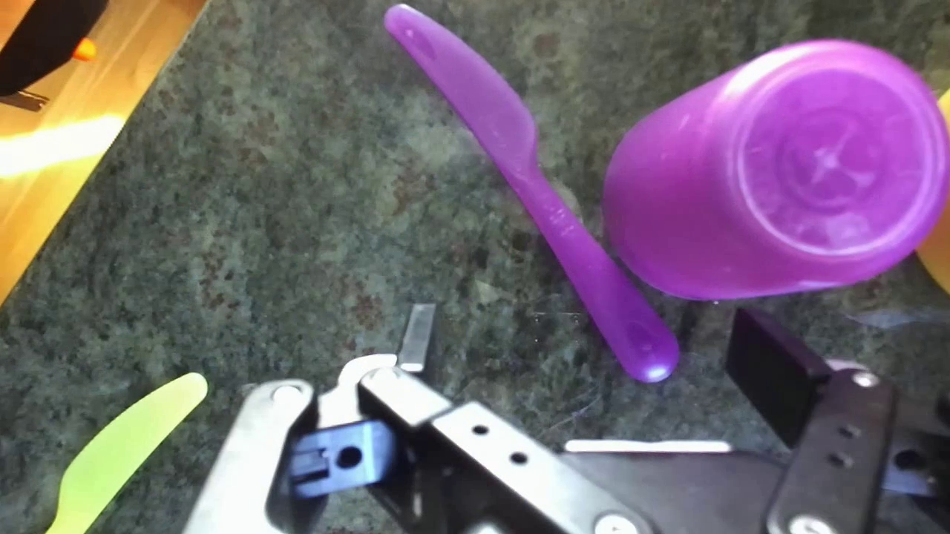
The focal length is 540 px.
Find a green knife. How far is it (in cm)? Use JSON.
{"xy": [122, 453], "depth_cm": 22.1}
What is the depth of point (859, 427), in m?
0.093
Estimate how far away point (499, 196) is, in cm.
21.1
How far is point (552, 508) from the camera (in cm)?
7.2
